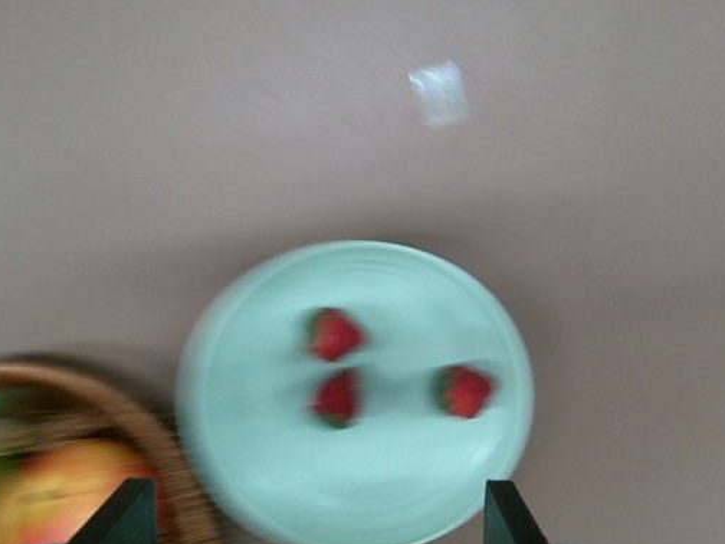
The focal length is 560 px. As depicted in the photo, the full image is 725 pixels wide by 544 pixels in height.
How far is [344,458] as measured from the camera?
350mm

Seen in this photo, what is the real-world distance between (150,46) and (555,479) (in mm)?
363

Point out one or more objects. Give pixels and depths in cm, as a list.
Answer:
- basket (153, 449): 32.4 cm
- plate (268, 464): 34.3 cm
- red-yellow apple (72, 482): 29.1 cm

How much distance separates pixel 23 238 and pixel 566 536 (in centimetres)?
39.5

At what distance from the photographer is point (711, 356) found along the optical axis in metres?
0.348

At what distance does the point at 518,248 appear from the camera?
33.3cm

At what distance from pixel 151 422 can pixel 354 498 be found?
0.442ft

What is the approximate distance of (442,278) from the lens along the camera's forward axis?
1.053 feet

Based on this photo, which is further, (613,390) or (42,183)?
(613,390)

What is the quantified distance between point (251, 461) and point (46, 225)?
18.7 cm

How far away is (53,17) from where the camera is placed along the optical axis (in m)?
0.305

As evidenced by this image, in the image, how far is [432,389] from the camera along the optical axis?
0.343 meters

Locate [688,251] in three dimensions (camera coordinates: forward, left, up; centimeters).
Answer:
(33.4, -19.5, 1.2)

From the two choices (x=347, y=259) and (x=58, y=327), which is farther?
(x=58, y=327)

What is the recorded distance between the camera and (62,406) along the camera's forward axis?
0.331 m

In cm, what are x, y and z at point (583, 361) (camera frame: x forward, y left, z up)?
(34.8, -13.8, -5.6)

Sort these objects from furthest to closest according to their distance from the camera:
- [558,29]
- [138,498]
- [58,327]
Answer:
[58,327]
[558,29]
[138,498]

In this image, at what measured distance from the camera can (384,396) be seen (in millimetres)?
344
